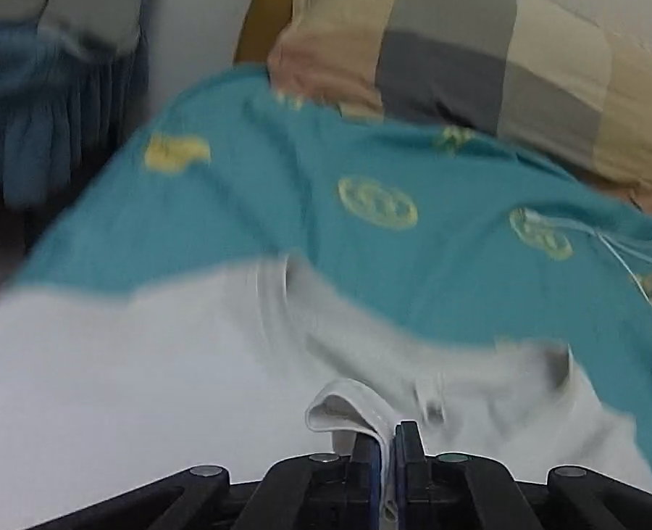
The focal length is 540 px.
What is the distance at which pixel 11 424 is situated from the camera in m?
0.191

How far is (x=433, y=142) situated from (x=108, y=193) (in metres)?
0.340

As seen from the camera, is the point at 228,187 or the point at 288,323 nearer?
the point at 288,323

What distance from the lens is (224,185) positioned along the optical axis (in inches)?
15.93

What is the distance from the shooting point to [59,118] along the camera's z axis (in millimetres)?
645

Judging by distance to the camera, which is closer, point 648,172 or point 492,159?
point 492,159

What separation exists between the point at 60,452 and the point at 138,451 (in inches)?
1.28

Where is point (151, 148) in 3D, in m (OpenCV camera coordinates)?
(-0.150, -0.101, 0.446)

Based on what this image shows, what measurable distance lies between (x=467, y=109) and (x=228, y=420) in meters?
0.523

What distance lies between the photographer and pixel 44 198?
0.683 m

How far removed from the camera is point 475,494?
0.275ft

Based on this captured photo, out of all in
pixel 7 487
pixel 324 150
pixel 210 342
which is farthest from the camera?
pixel 324 150

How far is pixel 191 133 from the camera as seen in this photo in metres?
0.473

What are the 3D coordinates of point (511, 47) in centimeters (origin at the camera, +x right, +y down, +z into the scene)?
(23.8, -29.4, 65.8)

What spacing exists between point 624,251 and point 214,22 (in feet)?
2.589

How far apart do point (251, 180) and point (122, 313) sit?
7.50 inches

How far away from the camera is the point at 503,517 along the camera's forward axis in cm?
7.5

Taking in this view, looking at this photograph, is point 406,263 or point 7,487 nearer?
point 7,487

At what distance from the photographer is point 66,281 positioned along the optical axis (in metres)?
0.299

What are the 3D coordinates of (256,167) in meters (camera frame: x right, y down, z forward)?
(-0.057, -0.079, 0.436)

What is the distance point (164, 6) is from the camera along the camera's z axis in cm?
91.7

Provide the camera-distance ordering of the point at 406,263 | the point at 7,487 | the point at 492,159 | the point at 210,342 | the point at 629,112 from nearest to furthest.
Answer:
the point at 7,487 → the point at 210,342 → the point at 406,263 → the point at 492,159 → the point at 629,112

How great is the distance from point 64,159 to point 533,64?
2.119ft
